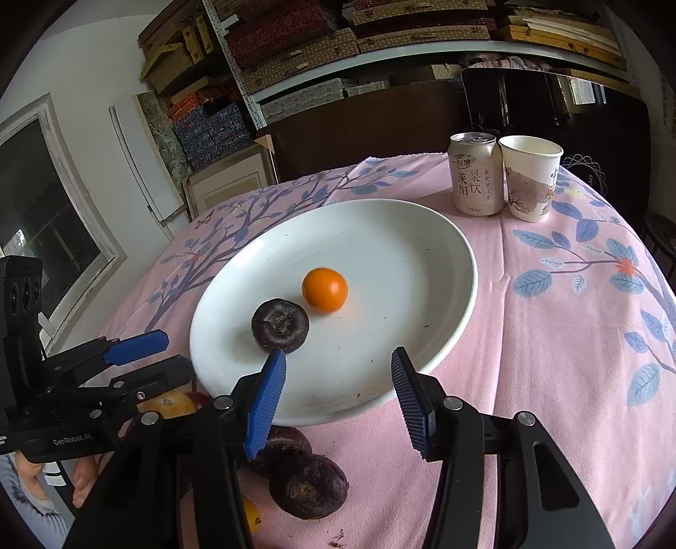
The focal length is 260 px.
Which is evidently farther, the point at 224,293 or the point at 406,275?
the point at 224,293

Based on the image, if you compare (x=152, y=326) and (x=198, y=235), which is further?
(x=198, y=235)

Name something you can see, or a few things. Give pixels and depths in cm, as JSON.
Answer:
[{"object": "small orange", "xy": [324, 289], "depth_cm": 20.2}, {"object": "white plate", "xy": [422, 237], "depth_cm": 24.3}, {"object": "paper cup", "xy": [530, 181], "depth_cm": 19.3}, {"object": "pink tablecloth", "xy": [549, 338], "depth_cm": 13.5}, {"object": "can", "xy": [473, 173], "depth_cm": 23.0}]

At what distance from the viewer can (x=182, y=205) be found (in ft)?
4.38

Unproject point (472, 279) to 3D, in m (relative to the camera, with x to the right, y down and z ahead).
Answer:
(0.090, -0.006, 0.160)

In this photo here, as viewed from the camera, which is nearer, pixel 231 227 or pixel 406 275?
pixel 406 275

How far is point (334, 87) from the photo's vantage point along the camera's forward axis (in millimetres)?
874

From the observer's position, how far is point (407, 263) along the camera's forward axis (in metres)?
0.23

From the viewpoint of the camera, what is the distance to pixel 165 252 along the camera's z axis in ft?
1.69

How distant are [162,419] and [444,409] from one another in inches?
3.57

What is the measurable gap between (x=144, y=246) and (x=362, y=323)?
1.46 m

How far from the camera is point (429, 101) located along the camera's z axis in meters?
0.77

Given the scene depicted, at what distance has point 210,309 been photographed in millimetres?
241

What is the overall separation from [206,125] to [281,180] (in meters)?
0.62

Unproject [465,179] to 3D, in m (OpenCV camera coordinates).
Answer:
(0.137, -0.118, 0.242)

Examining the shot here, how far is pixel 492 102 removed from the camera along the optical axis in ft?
2.05

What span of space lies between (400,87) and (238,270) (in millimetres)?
957

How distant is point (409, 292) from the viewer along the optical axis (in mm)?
210
